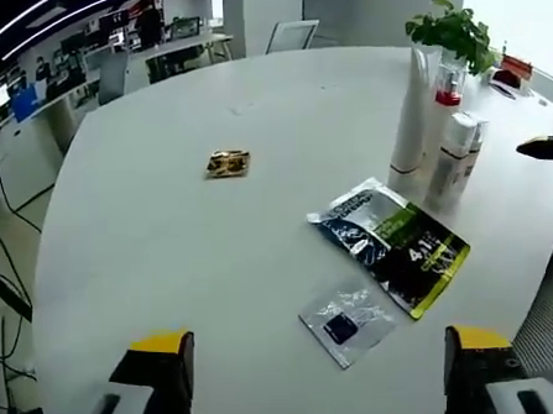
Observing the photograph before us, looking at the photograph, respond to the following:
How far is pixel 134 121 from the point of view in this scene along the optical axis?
0.597m

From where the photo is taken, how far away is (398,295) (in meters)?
0.211

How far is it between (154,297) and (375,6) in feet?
10.603

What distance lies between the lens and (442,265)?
0.740 ft

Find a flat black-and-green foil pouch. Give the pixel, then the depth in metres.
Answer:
[392,244], 0.251 metres

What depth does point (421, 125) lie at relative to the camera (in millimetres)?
247

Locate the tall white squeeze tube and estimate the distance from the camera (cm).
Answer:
(412,115), 24.1 cm

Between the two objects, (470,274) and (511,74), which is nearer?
(470,274)

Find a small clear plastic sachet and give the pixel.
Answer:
(347,320)

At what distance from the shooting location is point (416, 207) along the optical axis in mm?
287

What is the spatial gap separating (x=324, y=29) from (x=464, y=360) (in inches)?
148.43

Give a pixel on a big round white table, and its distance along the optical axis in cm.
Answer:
(197, 251), 27.5 cm

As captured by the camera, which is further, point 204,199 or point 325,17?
point 325,17

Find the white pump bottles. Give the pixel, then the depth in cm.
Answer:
(454, 155), 22.9 cm

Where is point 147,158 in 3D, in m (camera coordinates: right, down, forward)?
(-0.240, -0.088, 0.437)

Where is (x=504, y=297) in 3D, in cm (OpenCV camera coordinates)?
(23.6, 9.7, 18.4)

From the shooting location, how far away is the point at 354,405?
15.0 cm

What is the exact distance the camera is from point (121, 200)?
0.355m

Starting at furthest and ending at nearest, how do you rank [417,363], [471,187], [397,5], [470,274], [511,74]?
[397,5]
[511,74]
[471,187]
[470,274]
[417,363]

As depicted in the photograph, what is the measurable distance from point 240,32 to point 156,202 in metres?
2.754

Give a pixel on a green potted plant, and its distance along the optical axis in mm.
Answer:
[453, 35], 636 mm

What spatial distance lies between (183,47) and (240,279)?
2.421 meters

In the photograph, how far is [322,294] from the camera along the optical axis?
0.226 meters
